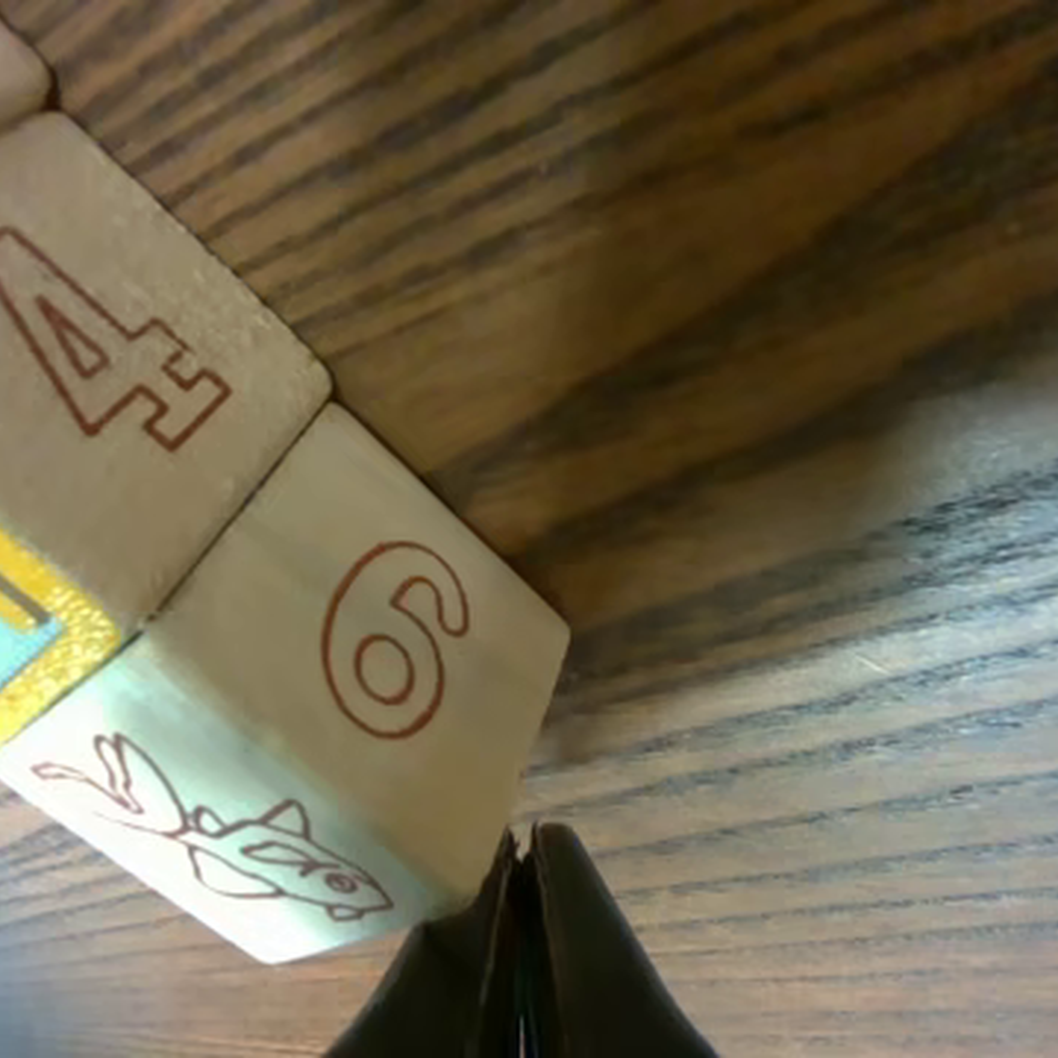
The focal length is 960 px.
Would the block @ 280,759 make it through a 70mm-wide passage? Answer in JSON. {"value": true}
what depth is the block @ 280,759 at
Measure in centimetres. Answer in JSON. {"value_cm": 6.5}
